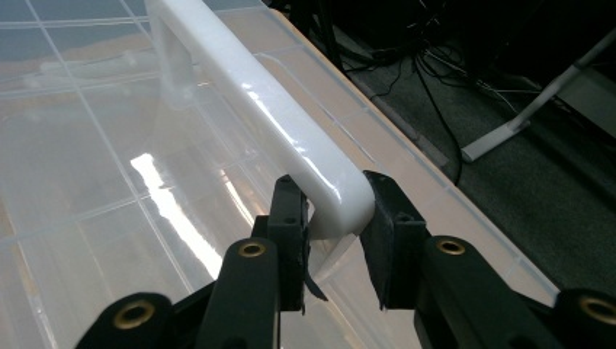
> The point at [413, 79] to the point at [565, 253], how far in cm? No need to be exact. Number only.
97
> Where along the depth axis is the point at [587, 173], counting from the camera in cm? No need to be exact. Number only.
141
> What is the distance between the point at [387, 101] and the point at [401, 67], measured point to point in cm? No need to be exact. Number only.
28
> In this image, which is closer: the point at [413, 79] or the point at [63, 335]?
point at [63, 335]
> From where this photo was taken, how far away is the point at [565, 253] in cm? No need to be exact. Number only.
116
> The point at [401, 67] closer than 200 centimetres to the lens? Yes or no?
yes
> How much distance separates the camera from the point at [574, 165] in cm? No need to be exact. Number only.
143
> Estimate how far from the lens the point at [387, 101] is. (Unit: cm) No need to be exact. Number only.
144
